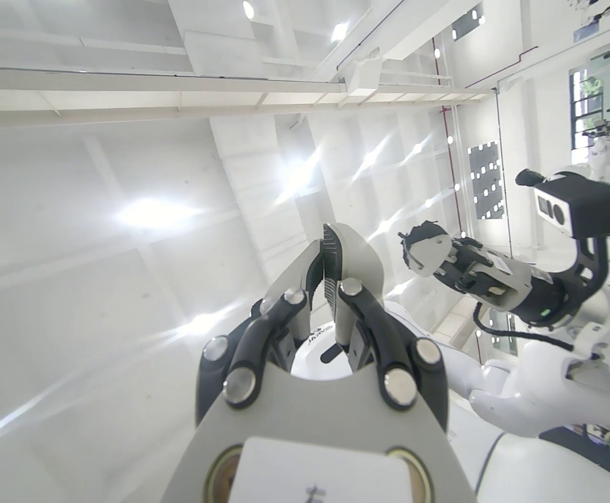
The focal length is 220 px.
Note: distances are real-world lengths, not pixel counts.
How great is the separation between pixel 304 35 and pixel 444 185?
15.445ft

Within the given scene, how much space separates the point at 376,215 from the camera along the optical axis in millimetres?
4179

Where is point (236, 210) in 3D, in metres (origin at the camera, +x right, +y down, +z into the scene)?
(-1.109, -0.319, 2.708)

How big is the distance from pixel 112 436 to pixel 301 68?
15.456 feet

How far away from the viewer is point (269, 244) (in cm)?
278.7

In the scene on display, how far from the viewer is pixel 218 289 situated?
8.675 ft

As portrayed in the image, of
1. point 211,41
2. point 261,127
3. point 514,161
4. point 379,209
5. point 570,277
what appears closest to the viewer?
point 570,277

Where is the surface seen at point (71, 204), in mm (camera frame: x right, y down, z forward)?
(-2273, -282, 1916)

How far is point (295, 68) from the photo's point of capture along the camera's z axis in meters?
2.897

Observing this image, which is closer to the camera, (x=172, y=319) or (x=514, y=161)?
(x=172, y=319)

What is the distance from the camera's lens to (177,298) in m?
2.386

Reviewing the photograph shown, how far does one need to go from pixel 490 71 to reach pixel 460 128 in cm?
122.5

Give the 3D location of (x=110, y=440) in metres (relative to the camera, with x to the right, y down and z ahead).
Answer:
(-2.081, 2.008, 2.057)

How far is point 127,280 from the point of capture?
2.157 meters

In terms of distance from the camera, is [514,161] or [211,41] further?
[514,161]

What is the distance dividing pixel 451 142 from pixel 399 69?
8.836ft

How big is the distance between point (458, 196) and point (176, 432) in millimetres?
7392

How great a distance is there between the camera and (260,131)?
271.3 centimetres

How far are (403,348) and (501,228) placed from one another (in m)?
7.776

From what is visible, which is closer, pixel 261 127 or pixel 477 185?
pixel 261 127

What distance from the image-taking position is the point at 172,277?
2.378 metres

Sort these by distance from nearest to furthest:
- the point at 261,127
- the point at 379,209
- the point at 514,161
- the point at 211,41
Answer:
the point at 211,41, the point at 261,127, the point at 379,209, the point at 514,161

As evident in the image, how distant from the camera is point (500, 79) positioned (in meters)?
4.731
